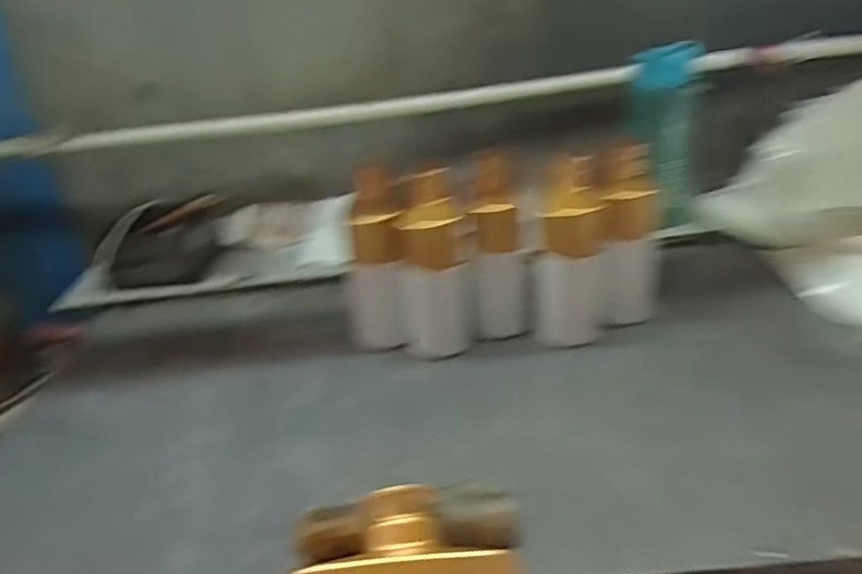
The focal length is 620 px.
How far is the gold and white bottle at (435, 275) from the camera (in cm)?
57.6
